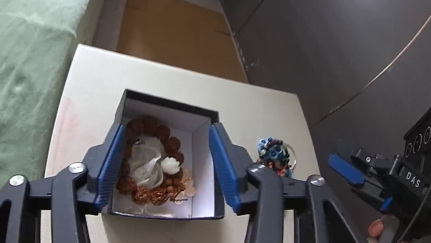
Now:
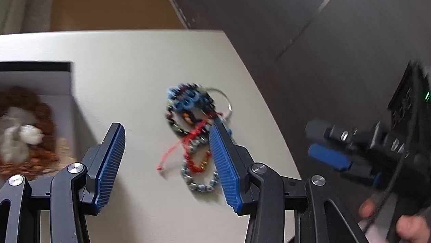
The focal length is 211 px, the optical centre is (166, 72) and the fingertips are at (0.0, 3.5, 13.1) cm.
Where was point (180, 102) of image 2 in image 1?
[268, 153]
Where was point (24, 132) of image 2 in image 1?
[168, 163]
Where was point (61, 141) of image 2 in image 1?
[185, 172]
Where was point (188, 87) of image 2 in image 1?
[277, 142]
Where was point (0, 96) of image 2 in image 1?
[135, 122]
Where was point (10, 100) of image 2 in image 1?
[144, 129]
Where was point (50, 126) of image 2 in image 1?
[180, 158]
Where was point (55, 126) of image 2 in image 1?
[183, 158]
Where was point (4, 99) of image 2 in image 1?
[139, 127]
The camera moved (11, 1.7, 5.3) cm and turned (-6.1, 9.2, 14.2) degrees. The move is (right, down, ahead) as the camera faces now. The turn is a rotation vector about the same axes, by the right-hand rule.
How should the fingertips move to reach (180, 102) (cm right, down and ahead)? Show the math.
Same point in image 1: (268, 153)
Lens distortion: too large to triangulate
Depth ≈ 24.5 cm
Right of the camera = (x − centre x) × depth ÷ focal length = (180 − 166) × 24.5 ÷ 211 = 1.6 cm
Down from the camera = (y − centre y) × depth ÷ focal length = (102 − 72) × 24.5 ÷ 211 = 3.5 cm
Offset = (right, down, depth) − fingertips = (1.6, 3.5, 24.5) − (0.0, 3.5, 13.1) = (1.6, 0.0, 11.4) cm
Between the fingers? no
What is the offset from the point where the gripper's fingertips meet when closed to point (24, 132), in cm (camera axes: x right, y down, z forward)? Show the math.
Same point in image 1: (168, 163)
Lens distortion: too large to triangulate
Depth ≈ 14.5 cm
Right of the camera ≈ -12.1 cm
Down from the camera ≈ 5.1 cm
Offset = (right, down, depth) − fingertips = (-12.1, 5.1, 14.5) − (0.0, 3.5, 13.1) = (-12.1, 1.6, 1.4) cm
Between the fingers? no
